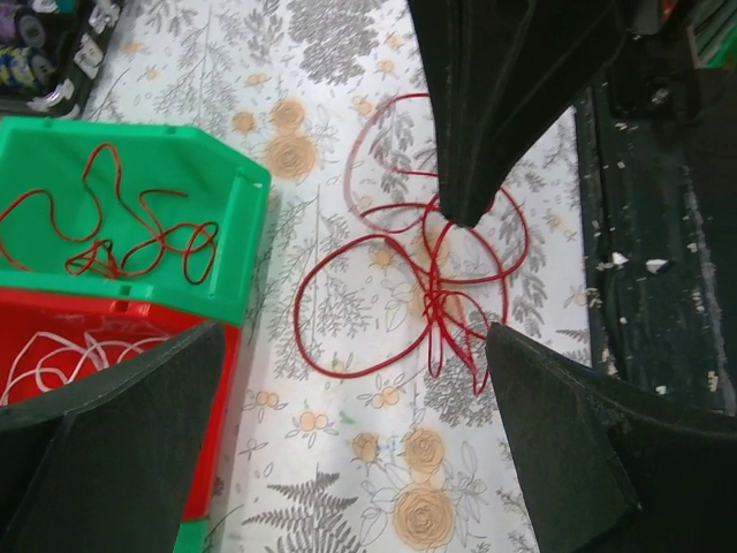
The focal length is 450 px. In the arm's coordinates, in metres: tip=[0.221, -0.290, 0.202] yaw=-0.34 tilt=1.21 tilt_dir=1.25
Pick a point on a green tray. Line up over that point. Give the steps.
Green tray: at (44, 152)
Where the gripper would land: (372, 390)
Offset right in the image ≈ -0.233 m
Offset up in the image ≈ 0.159 m
Image right, in the arm's axes = (cos(yaw), sin(yaw)) = (cos(-0.34), sin(-0.34)) = (0.943, -0.333)
Image up, in the arm's axes = (-sin(yaw), cos(yaw)) = (0.333, 0.943)
Move = offset right × image right + offset up × image up = -0.233 × (0.943, -0.333) + 0.159 × (0.333, 0.943) = (-0.167, 0.228) m
New position = tip + move = (0.221, -0.290) + (-0.167, 0.228) = (0.054, -0.062) m
Distance to move = √((-0.167)² + 0.228²) = 0.283 m
Lined up to begin with (within 0.02 m)? 0.283 ≥ 0.02, so no
